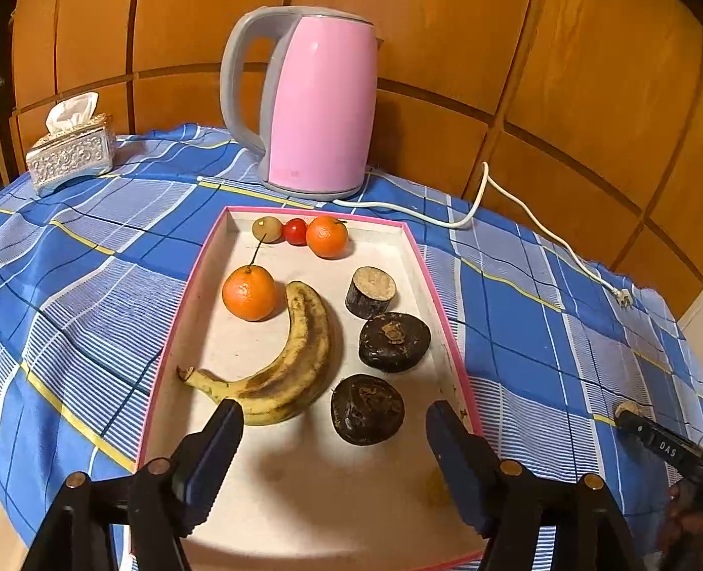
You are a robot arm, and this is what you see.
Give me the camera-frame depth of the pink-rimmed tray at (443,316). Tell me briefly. 9.0 inches, roughly.
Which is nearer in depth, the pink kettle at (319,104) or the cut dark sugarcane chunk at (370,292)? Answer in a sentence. I'd say the cut dark sugarcane chunk.
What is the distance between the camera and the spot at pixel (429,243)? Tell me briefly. Approximately 13.6 inches.
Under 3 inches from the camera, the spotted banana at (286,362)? no
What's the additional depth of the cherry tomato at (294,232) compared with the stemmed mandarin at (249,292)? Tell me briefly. by 3.3 inches
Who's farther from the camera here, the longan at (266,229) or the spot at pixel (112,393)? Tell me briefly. The longan at (266,229), by depth.
